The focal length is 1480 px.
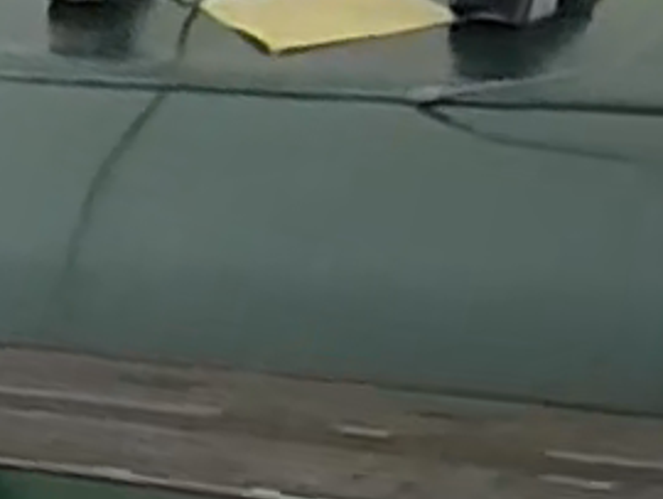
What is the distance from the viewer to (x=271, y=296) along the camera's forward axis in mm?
1363

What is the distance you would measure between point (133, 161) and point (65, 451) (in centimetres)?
64.5

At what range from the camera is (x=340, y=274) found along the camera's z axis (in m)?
1.355

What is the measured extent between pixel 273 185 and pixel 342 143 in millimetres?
72

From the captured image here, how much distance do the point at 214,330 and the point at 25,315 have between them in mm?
193

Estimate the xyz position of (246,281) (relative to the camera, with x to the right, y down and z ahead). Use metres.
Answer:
(-0.078, 0.029, 1.361)

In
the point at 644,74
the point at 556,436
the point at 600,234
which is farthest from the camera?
the point at 644,74

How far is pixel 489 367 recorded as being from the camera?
135.3 cm

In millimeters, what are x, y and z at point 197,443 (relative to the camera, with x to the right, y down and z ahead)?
(-64, 93, 705)

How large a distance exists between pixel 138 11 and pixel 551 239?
48.3cm

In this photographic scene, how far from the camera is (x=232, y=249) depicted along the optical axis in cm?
135.3

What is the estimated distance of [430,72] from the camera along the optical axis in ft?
4.393

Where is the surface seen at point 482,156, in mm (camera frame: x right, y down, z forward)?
(134, -83, 1326)

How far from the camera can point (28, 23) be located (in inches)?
55.39

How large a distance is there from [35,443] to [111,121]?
26.21 inches

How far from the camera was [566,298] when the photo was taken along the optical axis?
4.381ft

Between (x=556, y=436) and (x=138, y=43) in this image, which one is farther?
(x=138, y=43)

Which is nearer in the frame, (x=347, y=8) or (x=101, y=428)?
(x=101, y=428)

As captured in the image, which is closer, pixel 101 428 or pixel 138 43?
pixel 101 428

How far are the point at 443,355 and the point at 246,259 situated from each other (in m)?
0.200

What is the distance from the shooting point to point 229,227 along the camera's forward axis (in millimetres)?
1349

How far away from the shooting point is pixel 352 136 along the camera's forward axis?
4.367 ft

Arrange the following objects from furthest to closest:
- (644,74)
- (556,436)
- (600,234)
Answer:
(644,74), (600,234), (556,436)
